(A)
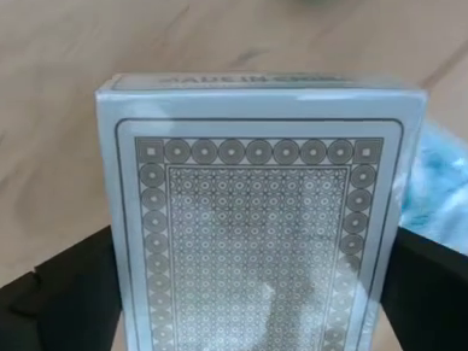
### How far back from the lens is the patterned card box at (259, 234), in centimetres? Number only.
8.7

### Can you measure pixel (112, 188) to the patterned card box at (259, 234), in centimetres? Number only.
3.3

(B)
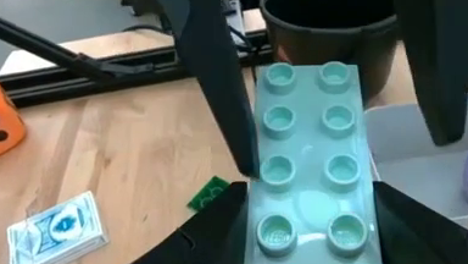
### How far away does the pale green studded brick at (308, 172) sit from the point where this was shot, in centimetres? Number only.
10.1

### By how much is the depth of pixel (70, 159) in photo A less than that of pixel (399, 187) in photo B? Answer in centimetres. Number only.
26.3

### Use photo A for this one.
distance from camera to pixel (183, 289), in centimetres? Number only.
9.2

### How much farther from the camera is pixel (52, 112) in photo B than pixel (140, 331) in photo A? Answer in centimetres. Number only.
52.1

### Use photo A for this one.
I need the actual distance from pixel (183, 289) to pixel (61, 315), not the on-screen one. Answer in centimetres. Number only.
3.2

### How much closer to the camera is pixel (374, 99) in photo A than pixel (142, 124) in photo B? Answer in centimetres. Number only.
48.7

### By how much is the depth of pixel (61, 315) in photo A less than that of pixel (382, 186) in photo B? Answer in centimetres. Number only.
3.3

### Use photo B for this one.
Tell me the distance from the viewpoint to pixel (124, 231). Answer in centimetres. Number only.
43.4

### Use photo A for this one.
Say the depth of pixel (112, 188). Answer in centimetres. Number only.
8.1

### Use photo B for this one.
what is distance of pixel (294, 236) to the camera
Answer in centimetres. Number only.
8.7

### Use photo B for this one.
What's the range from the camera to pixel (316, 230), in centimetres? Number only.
9.2

